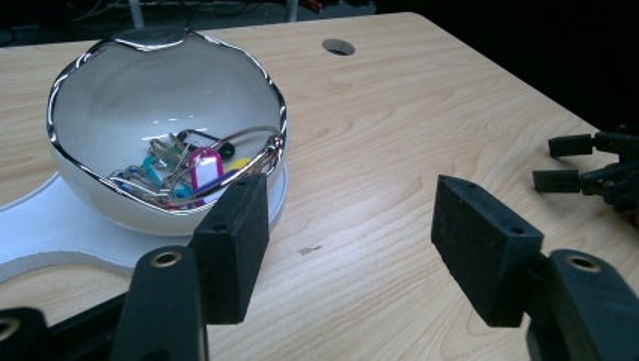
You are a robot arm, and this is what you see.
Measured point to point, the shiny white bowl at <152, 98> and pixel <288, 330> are 7 inches apart.
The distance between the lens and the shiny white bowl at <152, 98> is 9 inches.
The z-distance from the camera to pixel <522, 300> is 3 inches.
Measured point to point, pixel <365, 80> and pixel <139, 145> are 11 inches apart.
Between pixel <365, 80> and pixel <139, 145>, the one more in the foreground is pixel <139, 145>.
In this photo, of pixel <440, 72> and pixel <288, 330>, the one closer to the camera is pixel <288, 330>.
